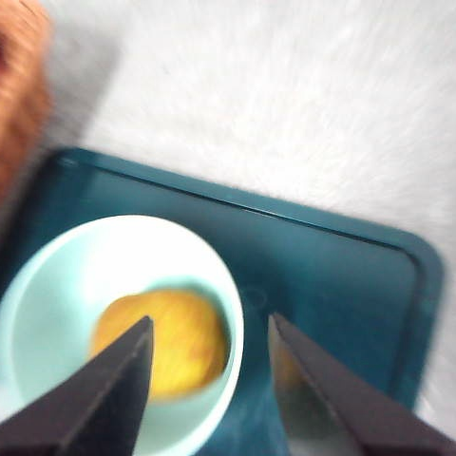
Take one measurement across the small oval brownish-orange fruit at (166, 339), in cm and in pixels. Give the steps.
True size: about 6.6 cm
Edge pixels: (115, 300), (216, 378)
Apparent size = sqrt((216 - 115)^2 + (378 - 300)^2) = 128 px
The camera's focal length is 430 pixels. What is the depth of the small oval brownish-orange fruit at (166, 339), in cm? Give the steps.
Distance from the camera = focal length * true size / apparent size = 430 * 6.6 / 128 = 22.2 cm
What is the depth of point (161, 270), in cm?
24.4
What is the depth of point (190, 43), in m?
0.318
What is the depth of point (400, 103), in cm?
27.2
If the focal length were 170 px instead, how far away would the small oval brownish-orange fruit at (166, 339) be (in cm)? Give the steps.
Distance from the camera = focal length * true size / apparent size = 170 * 6.6 / 128 = 8.8 cm
